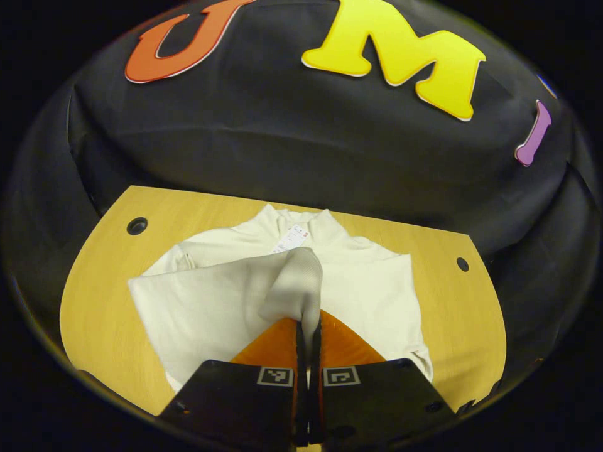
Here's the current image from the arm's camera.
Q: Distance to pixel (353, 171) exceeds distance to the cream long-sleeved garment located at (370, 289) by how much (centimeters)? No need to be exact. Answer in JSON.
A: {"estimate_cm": 5}
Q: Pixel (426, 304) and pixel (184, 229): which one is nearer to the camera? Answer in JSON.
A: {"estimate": "pixel (426, 304)"}
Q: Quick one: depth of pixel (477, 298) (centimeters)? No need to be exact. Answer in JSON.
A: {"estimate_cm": 34}
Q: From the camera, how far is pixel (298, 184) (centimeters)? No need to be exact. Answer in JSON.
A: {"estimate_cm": 41}
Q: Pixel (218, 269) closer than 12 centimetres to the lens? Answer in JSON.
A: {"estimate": false}
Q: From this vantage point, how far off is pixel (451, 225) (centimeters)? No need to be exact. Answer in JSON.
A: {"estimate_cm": 48}
